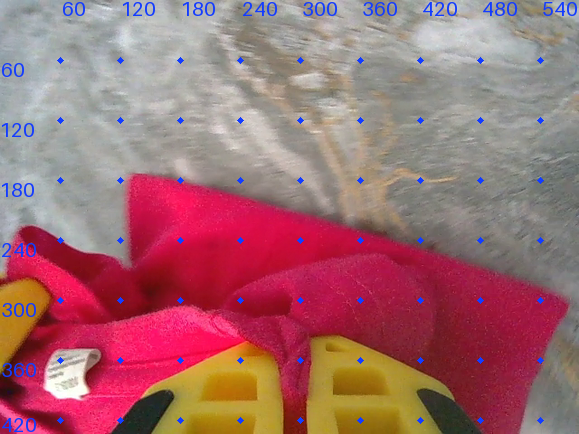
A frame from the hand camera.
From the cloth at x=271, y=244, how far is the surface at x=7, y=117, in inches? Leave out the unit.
16.5

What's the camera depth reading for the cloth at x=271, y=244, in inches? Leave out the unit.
6.0

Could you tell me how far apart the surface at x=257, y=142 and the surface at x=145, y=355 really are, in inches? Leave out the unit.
4.1

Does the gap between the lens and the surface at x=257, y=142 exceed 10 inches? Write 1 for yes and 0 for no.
0

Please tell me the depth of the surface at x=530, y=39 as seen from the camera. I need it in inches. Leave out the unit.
4.1

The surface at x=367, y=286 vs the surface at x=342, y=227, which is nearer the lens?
surface at x=367, y=286

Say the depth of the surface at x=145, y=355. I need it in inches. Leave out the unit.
4.7

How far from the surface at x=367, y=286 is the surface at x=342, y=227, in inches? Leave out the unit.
1.9

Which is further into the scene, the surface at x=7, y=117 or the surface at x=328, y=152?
surface at x=7, y=117

